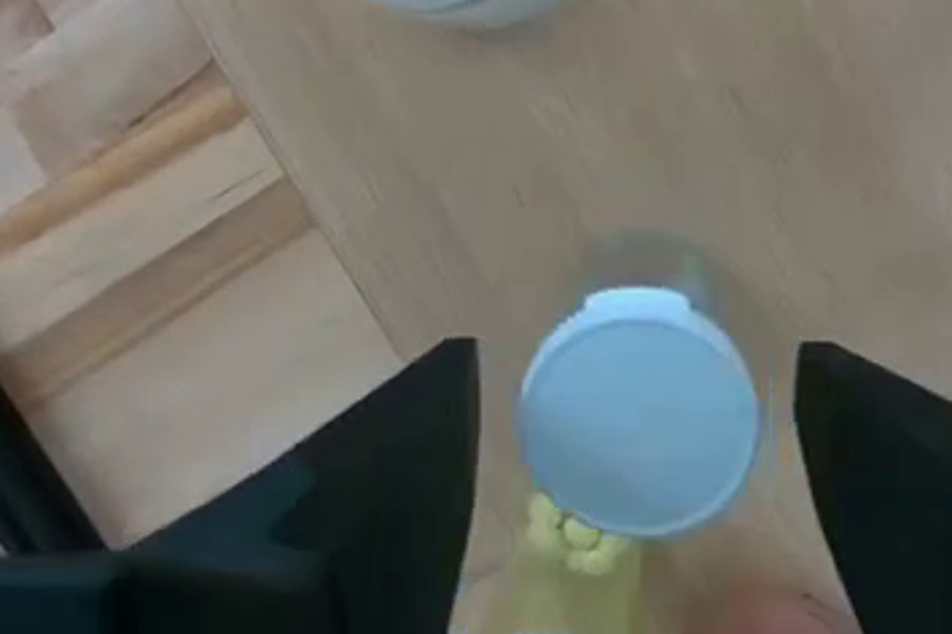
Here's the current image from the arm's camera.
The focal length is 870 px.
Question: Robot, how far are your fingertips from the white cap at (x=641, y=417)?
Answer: 7 millimeters

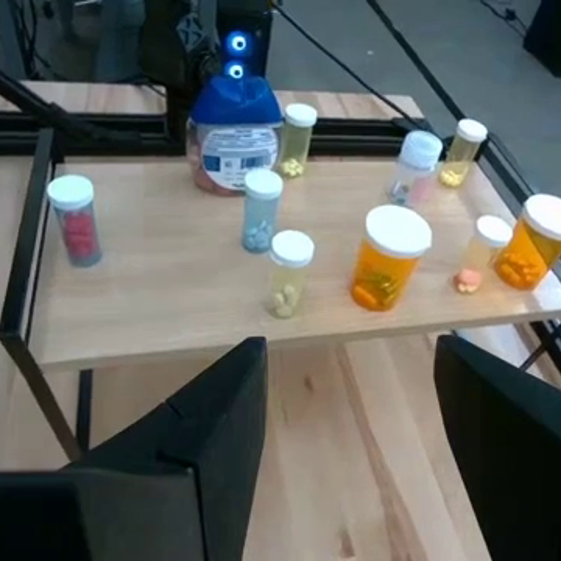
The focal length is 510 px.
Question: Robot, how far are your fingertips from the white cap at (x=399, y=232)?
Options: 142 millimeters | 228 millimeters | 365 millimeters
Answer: 228 millimeters

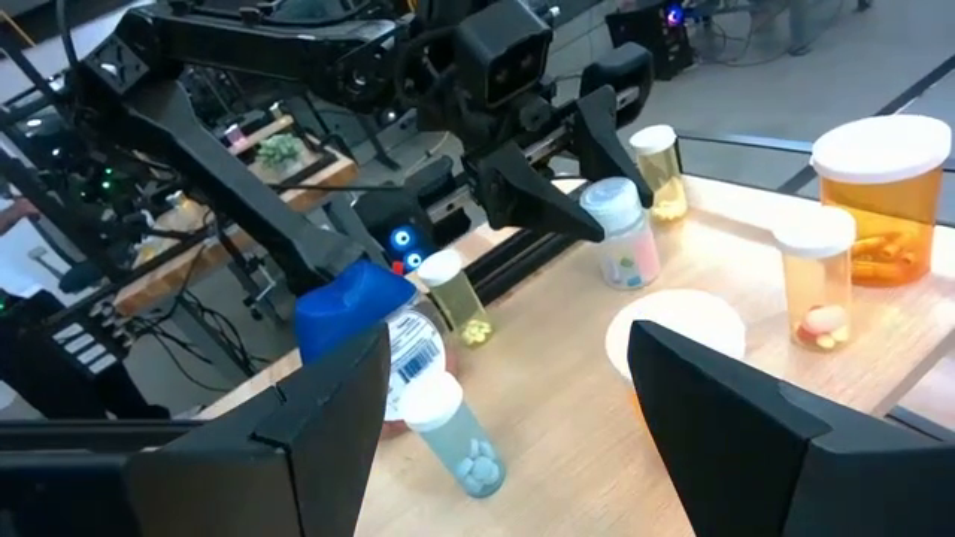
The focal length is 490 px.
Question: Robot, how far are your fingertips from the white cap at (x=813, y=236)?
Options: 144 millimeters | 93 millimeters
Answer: 144 millimeters

